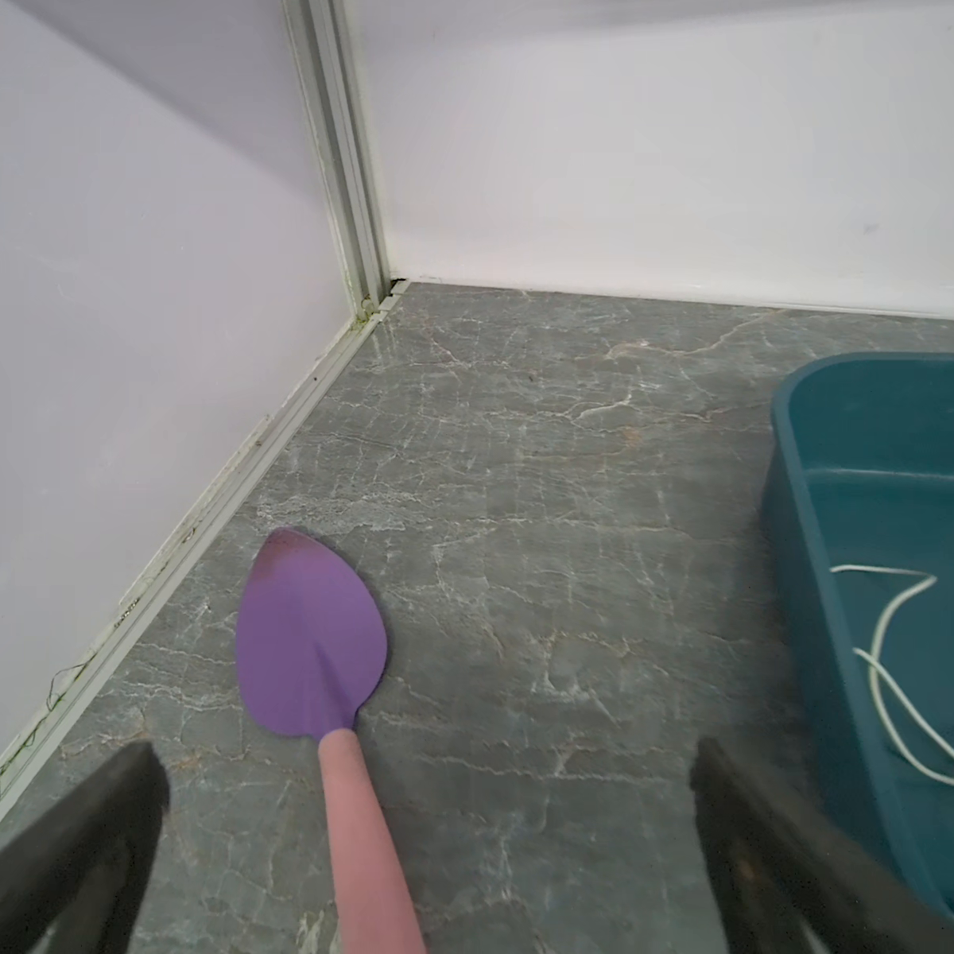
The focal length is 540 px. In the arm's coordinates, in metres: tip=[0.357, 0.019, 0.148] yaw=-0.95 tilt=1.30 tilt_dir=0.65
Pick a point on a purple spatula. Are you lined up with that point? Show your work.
Purple spatula: pixel (312, 647)
Going straight down, the gripper lands at: (459, 935)
Gap right in the image ≈ -0.062 m
Gap up in the image ≈ 0.102 m
Image right, in the arm's axes = (cos(yaw), sin(yaw)) = (cos(-0.95), sin(-0.95)) = (0.582, -0.813)
Image up, in the arm's axes = (-sin(yaw), cos(yaw)) = (0.813, 0.582)
Move = gap right × image right + gap up × image up = -0.062 × (0.582, -0.813) + 0.102 × (0.813, 0.582) = (0.047, 0.110) m
Goal = tip + move = (0.357, 0.019) + (0.047, 0.110) = (0.404, 0.129) m
Distance to move = √(0.047² + 0.110²) = 0.120 m
Lined up (within 0.02 m)? 0.120 ≥ 0.02, so no
